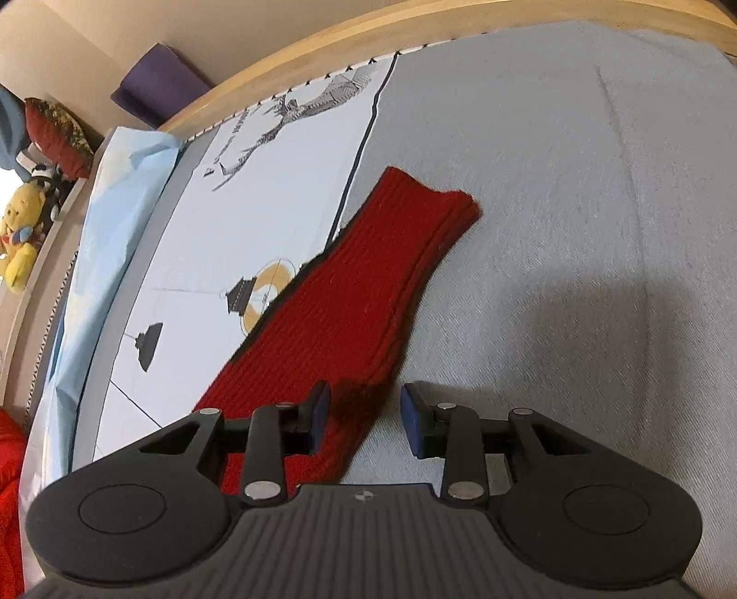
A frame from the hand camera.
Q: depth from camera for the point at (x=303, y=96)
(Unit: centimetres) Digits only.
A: 43.3
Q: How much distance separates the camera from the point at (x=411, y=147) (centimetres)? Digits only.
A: 27.8
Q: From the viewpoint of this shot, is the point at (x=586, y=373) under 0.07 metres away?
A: No.
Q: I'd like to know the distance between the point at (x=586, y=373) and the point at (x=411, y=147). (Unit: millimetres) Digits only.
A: 231
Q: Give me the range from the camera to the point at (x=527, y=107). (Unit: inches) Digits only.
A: 9.2
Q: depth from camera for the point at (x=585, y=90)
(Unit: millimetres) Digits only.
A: 210
